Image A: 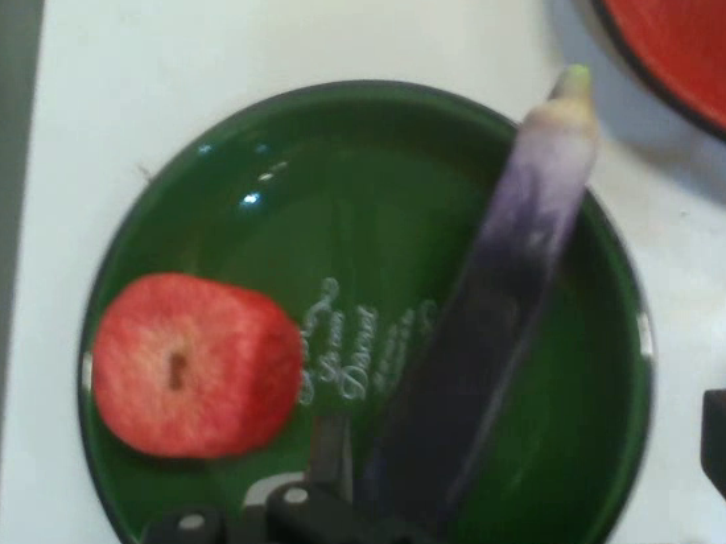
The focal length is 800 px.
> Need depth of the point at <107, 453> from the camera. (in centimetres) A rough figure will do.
31
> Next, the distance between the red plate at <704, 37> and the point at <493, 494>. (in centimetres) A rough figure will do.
20
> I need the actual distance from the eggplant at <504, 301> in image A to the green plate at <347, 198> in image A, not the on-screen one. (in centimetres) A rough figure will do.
10
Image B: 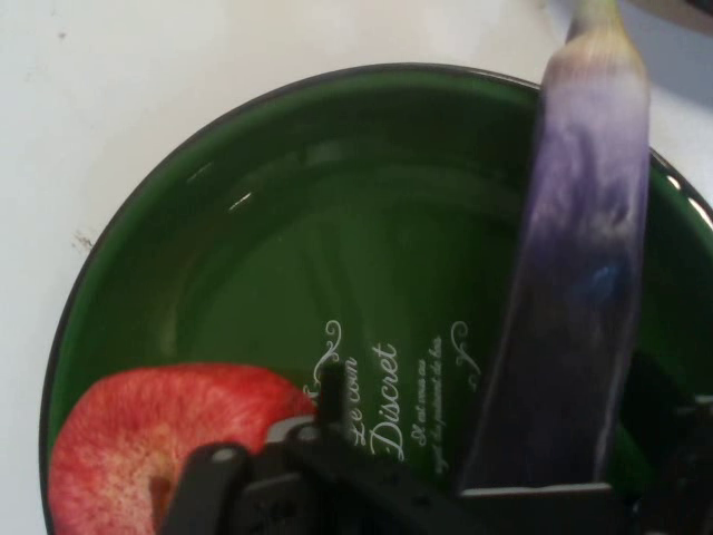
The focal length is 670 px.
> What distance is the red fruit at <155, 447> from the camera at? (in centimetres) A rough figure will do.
17
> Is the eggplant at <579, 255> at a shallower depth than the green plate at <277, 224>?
Yes.
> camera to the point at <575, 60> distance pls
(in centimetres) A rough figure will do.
18
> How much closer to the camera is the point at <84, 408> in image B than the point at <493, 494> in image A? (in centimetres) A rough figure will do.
12
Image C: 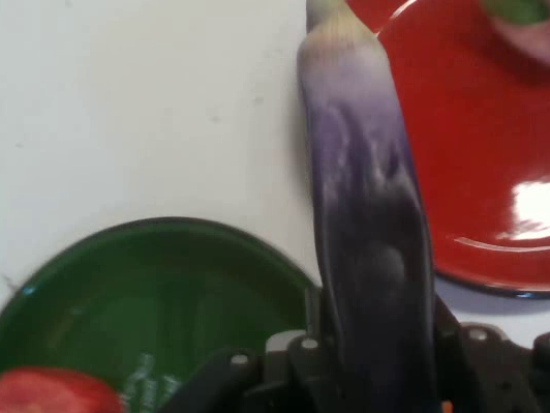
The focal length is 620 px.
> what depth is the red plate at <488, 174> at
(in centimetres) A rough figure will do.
37
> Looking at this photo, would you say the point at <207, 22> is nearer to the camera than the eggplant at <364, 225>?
No.
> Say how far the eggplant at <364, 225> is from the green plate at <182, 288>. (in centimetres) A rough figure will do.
24
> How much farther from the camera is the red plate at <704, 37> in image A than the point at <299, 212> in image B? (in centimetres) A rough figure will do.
9
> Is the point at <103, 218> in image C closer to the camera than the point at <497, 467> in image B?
No.
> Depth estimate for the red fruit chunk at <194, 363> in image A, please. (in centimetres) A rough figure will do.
28
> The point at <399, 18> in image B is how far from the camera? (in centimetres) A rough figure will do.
25
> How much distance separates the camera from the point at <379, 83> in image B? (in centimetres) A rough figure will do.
21
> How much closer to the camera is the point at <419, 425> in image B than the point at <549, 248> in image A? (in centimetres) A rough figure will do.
5
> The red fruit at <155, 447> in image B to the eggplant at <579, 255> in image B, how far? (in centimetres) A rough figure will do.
12
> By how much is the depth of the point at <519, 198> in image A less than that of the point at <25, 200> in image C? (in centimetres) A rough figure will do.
13
